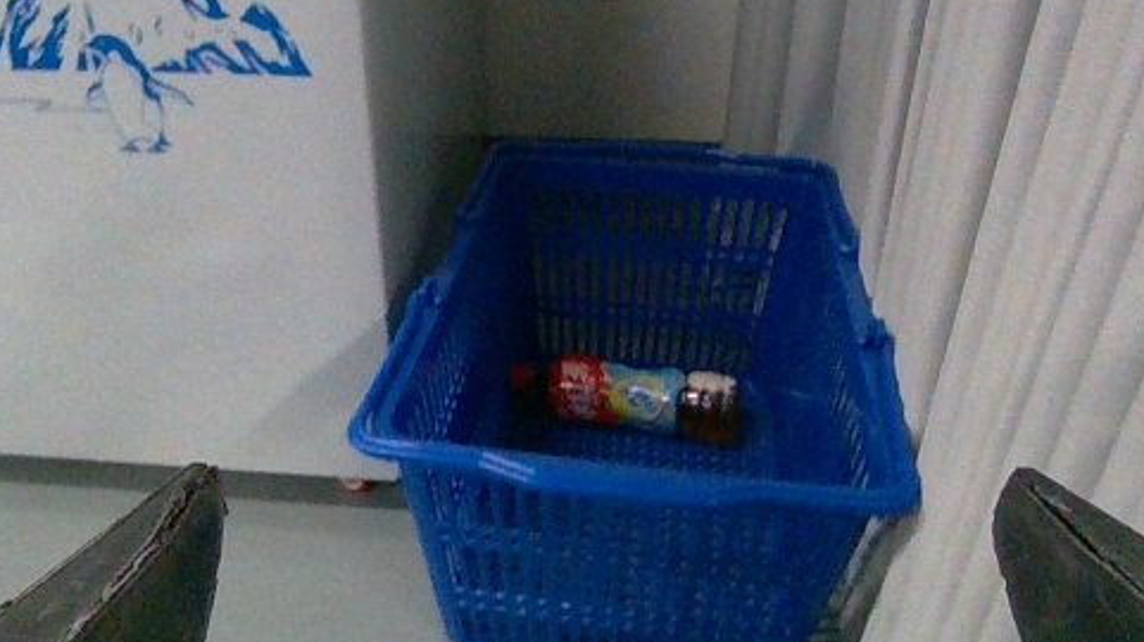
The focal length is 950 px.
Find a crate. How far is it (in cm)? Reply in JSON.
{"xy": [588, 550], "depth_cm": 66.3}
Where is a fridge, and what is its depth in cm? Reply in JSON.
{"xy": [124, 39], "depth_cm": 63.7}
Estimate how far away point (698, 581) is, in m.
0.66
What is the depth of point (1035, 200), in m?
0.42
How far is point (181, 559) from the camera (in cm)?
8.9
